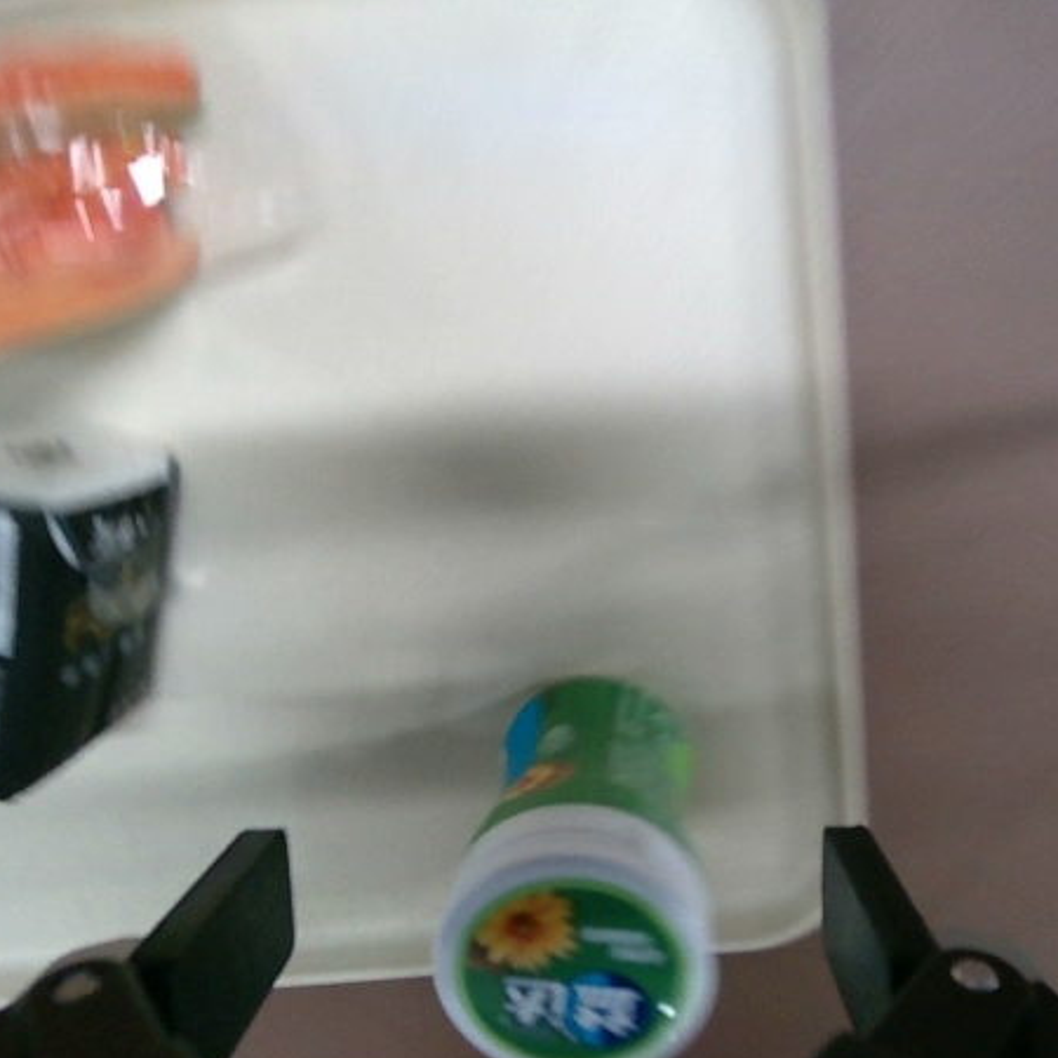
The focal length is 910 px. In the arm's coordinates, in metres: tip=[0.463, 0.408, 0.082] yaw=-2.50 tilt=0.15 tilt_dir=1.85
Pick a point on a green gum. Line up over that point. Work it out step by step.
Green gum: at (577, 889)
Going straight down, the gripper lands at: (604, 633)
Offset right in the image ≈ 0.001 m
Offset up in the image ≈ -0.016 m
Image right, in the arm's axes = (cos(yaw), sin(yaw)) = (cos(-2.50), sin(-2.50)) = (-0.801, -0.598)
Image up, in the arm's axes = (-sin(yaw), cos(yaw)) = (0.598, -0.801)
Move = offset right * image right + offset up * image up = 0.001 * (-0.801, -0.598) + (-0.016) * (0.598, -0.801) = (-0.010, 0.012) m
New position = tip + move = (0.463, 0.408) + (-0.010, 0.012) = (0.453, 0.420) m
Distance to move = sqrt((-0.010)^2 + 0.012^2) = 0.016 m
Lined up to begin with (within 0.02 m)? 0.016 < 0.02, so yes
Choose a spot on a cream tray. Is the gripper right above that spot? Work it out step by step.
Cream tray: at (518, 316)
Going straight down, the gripper lands at: (604, 633)
Offset right in the image ≈ -0.019 m
Offset up in the image ≈ 0.084 m
Image right, in the arm's axes = (cos(yaw), sin(yaw)) = (cos(-2.50), sin(-2.50)) = (-0.801, -0.598)
Image up, in the arm's axes = (-sin(yaw), cos(yaw)) = (0.598, -0.801)
Move = offset right * image right + offset up * image up = -0.019 * (-0.801, -0.598) + 0.084 * (0.598, -0.801) = (0.065, -0.056) m
New position = tip + move = (0.463, 0.408) + (0.065, -0.056) = (0.528, 0.352) m
Distance to move = sqrt(0.065^2 + (-0.056)^2) = 0.086 m
Lined up (within 0.02 m)? 0.086 >= 0.02, so no
